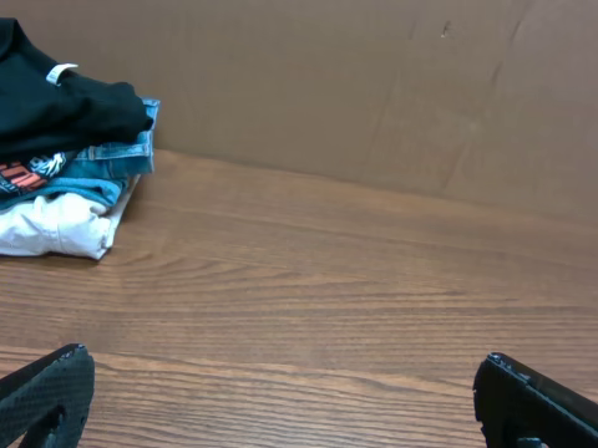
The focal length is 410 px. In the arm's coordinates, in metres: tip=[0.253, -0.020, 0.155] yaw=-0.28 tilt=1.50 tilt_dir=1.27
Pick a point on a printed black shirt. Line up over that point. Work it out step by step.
Printed black shirt: at (6, 177)
Where the gripper would land: below the image
Error right in the image ≈ -0.207 m
Error up in the image ≈ 0.233 m
Image right, in the arm's axes = (cos(yaw), sin(yaw)) = (cos(-0.28), sin(-0.28)) = (0.961, -0.276)
Image up, in the arm's axes = (-sin(yaw), cos(yaw)) = (0.276, 0.961)
Move = error right × image right + error up × image up = -0.207 × (0.961, -0.276) + 0.233 × (0.276, 0.961) = (-0.135, 0.281) m
Target = tip + move = (0.253, -0.020) + (-0.135, 0.281) = (0.118, 0.261) m
Length of the move = √((-0.135)² + 0.281²) = 0.312 m
Lined up before moving (within 0.02 m)? 0.312 ≥ 0.02, so no
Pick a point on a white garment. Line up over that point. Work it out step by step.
White garment: at (13, 230)
Where the gripper would land: below the image
Error right in the image ≈ -0.192 m
Error up in the image ≈ 0.208 m
Image right, in the arm's axes = (cos(yaw), sin(yaw)) = (cos(-0.28), sin(-0.28)) = (0.961, -0.276)
Image up, in the arm's axes = (-sin(yaw), cos(yaw)) = (0.276, 0.961)
Move = error right × image right + error up × image up = -0.192 × (0.961, -0.276) + 0.208 × (0.276, 0.961) = (-0.127, 0.253) m
Target = tip + move = (0.253, -0.020) + (-0.127, 0.253) = (0.126, 0.233) m
Length of the move = √((-0.127)² + 0.253²) = 0.283 m
Lined up before moving (within 0.02 m)? 0.283 ≥ 0.02, so no
